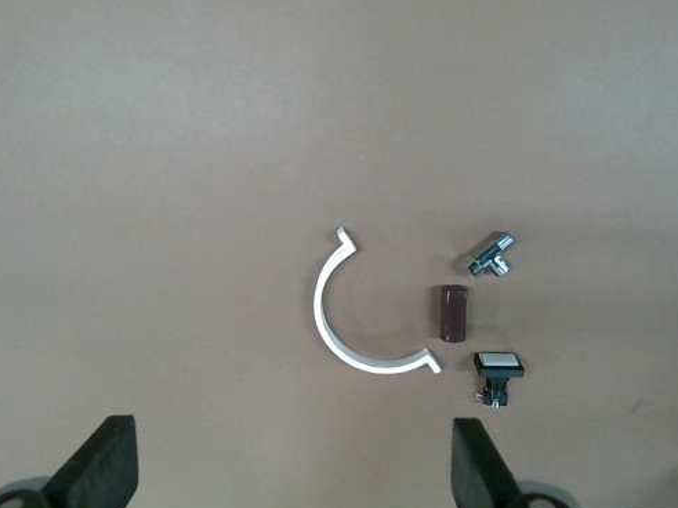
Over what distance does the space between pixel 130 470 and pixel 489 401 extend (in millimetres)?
549

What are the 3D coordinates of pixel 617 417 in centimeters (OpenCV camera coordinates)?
(33.4, 19.6, 64.6)

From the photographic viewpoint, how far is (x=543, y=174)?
1.949 ft

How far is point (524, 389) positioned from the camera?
644 millimetres

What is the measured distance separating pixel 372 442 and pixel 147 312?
0.32m

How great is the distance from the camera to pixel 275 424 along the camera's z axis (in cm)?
66.6

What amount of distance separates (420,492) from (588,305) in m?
0.31

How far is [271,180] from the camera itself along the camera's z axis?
0.61 meters

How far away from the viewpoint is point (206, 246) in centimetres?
62.5

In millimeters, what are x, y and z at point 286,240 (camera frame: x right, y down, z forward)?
(-61, -15, 620)

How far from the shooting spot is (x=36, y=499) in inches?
4.21

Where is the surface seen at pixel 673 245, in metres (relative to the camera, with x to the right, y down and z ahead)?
(0.375, -0.010, 0.604)

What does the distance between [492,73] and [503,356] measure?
0.32 m

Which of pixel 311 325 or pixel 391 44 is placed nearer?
pixel 391 44

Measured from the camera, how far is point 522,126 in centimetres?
58.5

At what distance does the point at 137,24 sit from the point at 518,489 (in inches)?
24.02

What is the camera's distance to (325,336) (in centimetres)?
61.8

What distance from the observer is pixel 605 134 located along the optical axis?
0.58 metres

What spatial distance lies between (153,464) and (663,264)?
66.2 centimetres

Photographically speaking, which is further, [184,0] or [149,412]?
[149,412]

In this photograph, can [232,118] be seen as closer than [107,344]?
Yes
